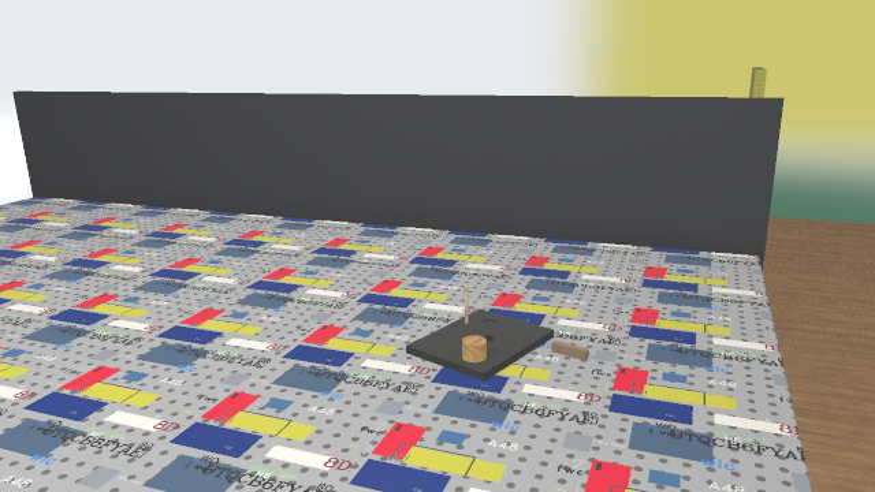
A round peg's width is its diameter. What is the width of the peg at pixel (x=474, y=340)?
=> 33 millimeters
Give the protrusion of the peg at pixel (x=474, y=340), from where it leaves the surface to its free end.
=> 25 millimeters
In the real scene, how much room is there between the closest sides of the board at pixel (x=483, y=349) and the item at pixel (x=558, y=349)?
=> 23 millimeters
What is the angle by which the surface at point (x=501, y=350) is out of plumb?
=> 90 deg
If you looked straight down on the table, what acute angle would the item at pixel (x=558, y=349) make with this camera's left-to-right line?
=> 34 deg
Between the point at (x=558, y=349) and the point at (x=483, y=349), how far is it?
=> 118 millimeters
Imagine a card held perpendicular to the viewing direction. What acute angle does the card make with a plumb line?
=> 17 deg
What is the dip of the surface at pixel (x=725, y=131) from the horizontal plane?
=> 90 deg
